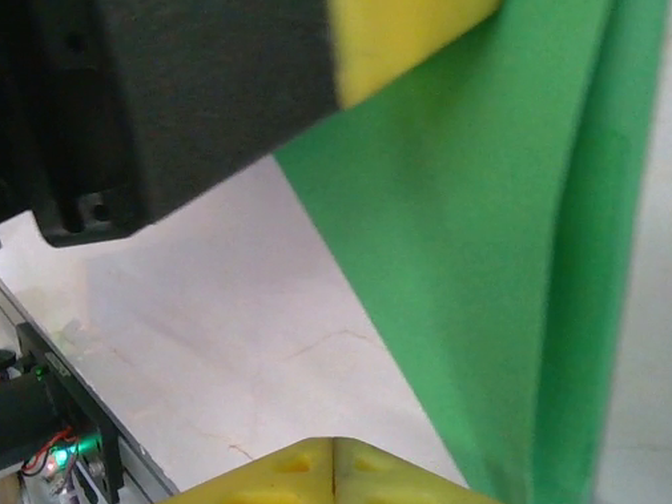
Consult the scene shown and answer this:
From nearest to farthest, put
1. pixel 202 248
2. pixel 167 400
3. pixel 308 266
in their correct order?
pixel 308 266 < pixel 202 248 < pixel 167 400

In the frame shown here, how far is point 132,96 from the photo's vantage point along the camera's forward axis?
0.071 meters

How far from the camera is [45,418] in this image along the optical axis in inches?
14.73

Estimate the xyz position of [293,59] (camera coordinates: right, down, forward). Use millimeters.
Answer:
(-6, -26, 72)

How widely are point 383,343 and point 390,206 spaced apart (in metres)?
0.036

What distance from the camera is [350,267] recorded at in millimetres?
137

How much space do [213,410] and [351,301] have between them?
11.0 cm

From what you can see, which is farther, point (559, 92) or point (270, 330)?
point (270, 330)

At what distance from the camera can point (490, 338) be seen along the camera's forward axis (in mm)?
110

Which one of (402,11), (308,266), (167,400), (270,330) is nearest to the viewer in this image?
(402,11)

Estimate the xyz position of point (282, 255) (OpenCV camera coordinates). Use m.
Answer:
(-0.016, 0.001, 0.158)

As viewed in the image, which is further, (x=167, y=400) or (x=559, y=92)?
(x=167, y=400)

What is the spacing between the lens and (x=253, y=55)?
0.071 metres

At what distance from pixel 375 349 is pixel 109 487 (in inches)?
11.83

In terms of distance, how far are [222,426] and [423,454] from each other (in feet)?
0.361

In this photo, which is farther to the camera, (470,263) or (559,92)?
(470,263)

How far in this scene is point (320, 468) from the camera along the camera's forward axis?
76mm

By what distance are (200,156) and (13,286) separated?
486 mm

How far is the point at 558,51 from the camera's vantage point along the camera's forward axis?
8.9 cm

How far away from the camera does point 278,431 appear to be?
0.182 m

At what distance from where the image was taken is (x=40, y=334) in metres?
0.440

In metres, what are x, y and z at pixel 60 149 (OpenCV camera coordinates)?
(-0.044, -0.016, 0.083)
